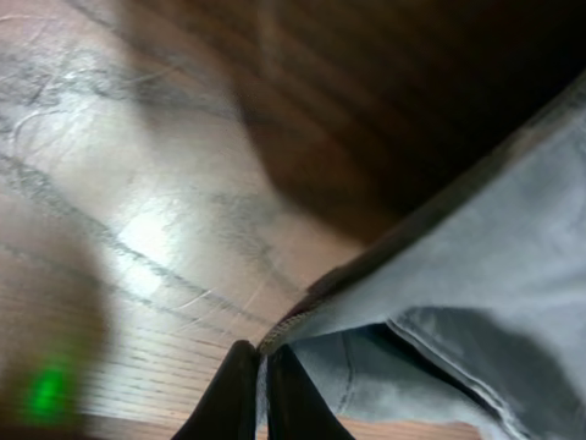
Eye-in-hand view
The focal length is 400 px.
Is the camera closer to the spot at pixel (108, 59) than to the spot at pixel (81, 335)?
yes
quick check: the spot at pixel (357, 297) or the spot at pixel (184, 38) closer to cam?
the spot at pixel (184, 38)
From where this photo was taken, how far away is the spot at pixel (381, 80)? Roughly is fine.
~125 mm
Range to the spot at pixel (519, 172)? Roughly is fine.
~152 mm
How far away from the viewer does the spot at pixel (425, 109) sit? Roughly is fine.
~134 mm
